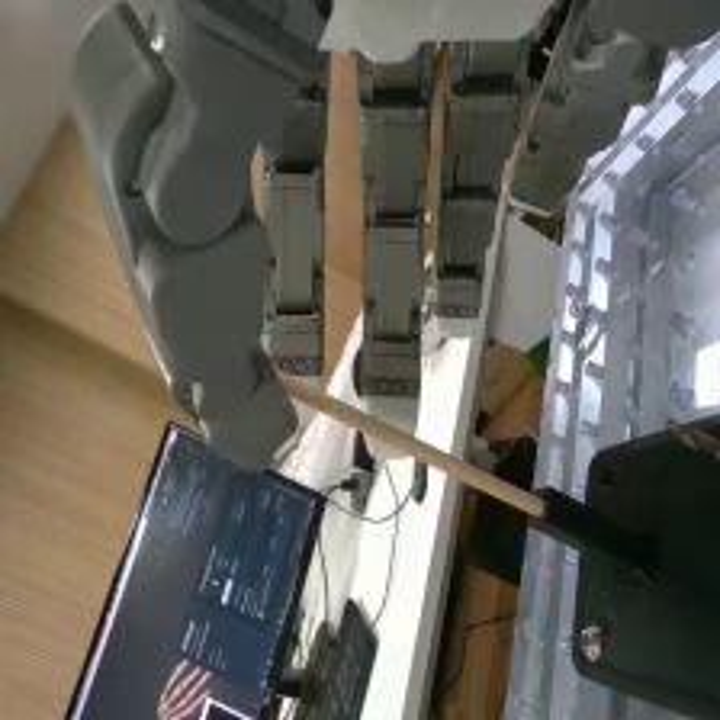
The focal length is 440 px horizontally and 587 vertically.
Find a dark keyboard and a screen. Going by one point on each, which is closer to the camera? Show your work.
Dark keyboard: pixel (345, 663), depth: about 64.5 cm
Screen: pixel (210, 564), depth: about 80.8 cm
Depths: 64.5 < 80.8
Closer to the camera: dark keyboard
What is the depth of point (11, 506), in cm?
219.7
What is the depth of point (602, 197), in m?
0.271
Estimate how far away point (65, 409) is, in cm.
235.9
